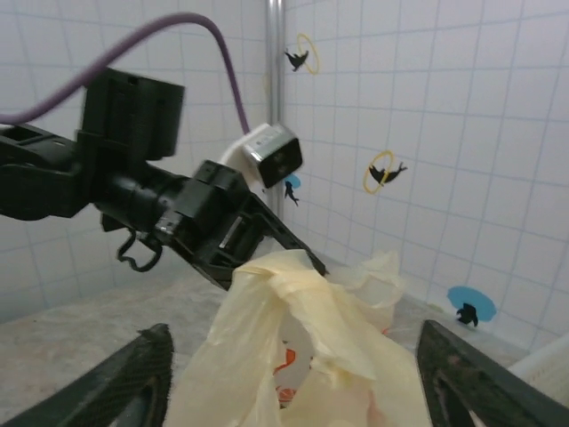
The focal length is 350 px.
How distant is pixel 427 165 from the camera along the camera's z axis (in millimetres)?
670

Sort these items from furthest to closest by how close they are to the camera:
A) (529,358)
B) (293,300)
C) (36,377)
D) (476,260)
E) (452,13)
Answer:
(476,260), (452,13), (36,377), (529,358), (293,300)

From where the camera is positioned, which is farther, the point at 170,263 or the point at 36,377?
the point at 170,263

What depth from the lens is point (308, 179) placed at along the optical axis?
931mm

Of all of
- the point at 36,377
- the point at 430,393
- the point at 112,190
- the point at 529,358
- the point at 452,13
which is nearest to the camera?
the point at 430,393

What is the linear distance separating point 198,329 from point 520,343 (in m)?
0.567

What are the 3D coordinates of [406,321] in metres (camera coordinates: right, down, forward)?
(0.222, 0.201, 0.648)

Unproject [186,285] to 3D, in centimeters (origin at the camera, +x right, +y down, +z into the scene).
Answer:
(-22.2, 15.5, 75.9)

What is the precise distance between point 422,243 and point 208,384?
59.5 centimetres

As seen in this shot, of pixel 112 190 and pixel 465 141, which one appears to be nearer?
pixel 112 190

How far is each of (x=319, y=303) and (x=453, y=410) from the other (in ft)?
0.332

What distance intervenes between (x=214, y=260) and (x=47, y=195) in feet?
0.455

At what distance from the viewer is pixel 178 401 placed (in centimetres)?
21.5

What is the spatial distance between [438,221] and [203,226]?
0.561 metres

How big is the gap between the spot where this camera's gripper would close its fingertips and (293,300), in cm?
8.8

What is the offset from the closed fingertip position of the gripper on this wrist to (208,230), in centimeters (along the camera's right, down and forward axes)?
(-5.8, -2.3, 15.0)

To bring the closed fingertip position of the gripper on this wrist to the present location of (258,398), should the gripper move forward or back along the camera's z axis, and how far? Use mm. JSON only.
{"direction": "forward", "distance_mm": 128}

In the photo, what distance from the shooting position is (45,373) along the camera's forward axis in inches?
20.41

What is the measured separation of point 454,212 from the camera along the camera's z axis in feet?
2.122

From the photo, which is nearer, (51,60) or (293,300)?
(293,300)

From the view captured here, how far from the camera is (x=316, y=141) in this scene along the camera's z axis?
879 mm

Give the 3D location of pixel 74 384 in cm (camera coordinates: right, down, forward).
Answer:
(-3.9, 3.1, 6.3)

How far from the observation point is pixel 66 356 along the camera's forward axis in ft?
1.807

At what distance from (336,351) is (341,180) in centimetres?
70.1

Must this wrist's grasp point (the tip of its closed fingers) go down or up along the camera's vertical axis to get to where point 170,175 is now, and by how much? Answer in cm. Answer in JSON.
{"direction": "up", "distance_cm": 6.6}

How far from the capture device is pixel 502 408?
0.187ft

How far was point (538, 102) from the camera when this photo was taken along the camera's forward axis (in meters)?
0.516
